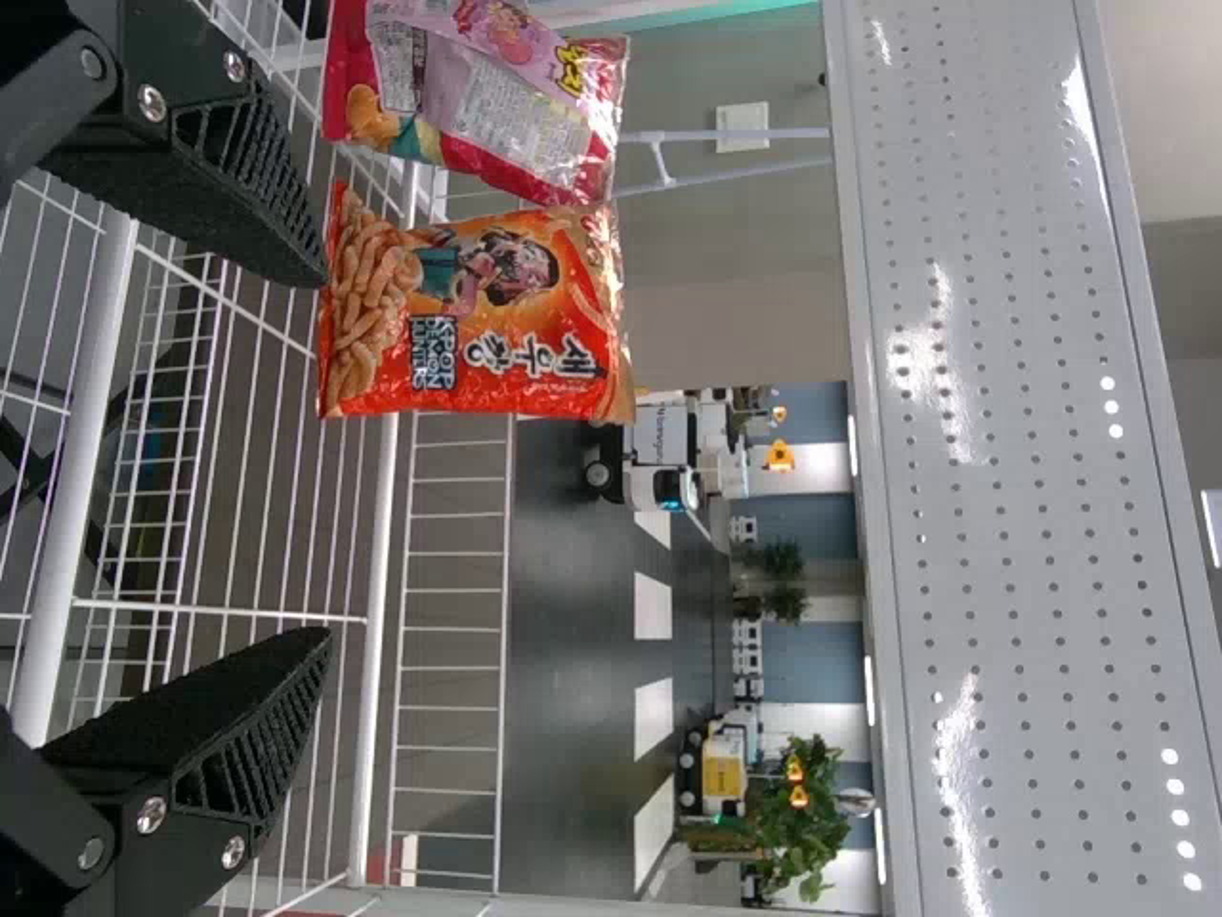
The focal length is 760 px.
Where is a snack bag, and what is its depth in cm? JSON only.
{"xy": [489, 314], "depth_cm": 51.5}
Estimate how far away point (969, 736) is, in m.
0.444
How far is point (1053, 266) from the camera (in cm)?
50.3
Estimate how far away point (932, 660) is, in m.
0.457
